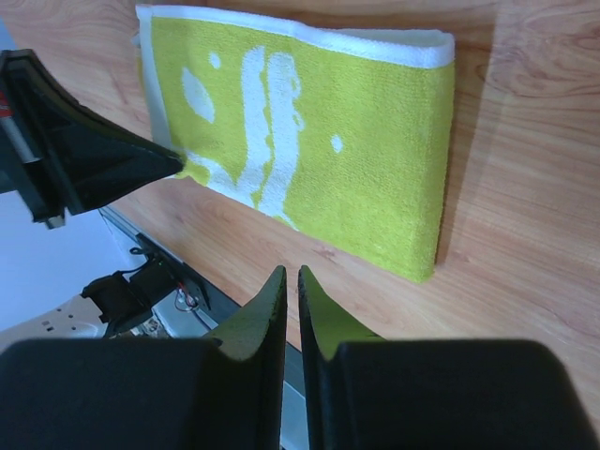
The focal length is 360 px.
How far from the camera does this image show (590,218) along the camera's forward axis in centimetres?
14.1

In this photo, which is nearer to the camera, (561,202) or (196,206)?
(561,202)

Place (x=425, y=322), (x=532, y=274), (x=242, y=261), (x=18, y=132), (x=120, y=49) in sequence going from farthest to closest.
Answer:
(x=242, y=261), (x=120, y=49), (x=425, y=322), (x=18, y=132), (x=532, y=274)

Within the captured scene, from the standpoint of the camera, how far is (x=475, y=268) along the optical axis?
0.634 feet

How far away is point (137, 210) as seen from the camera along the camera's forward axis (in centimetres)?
60.1

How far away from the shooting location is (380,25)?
15.5 cm

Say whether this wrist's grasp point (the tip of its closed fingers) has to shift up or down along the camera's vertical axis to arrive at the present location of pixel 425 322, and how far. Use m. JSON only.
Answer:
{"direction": "down", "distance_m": 0.047}

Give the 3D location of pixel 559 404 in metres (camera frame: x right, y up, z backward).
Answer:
(0.022, -0.015, -0.030)

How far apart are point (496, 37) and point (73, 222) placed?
0.86 metres

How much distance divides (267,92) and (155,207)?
376mm

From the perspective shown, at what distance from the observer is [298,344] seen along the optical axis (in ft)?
1.44

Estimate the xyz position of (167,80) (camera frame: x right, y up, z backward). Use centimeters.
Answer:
(-9.3, 10.3, -26.0)

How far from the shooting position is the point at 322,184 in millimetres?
212

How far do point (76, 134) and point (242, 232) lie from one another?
0.575ft

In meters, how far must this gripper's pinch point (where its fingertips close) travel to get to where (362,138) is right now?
0.07

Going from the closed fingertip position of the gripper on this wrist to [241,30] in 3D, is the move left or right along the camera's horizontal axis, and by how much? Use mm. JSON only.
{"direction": "left", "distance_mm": 28}

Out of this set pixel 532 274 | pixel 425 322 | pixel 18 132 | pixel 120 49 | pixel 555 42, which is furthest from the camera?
pixel 120 49

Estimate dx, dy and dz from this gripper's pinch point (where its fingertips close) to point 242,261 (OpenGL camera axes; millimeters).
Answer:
(-60, -22, -263)

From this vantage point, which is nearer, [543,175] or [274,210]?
[543,175]

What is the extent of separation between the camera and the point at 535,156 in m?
0.14

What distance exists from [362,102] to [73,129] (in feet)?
0.62

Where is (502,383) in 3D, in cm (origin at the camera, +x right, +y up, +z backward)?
(1.8, -1.4, -3.1)

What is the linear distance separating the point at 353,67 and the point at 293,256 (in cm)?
19.8

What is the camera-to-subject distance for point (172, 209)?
478 mm

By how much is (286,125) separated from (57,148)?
0.15 m

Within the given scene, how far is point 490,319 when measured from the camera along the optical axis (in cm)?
20.6
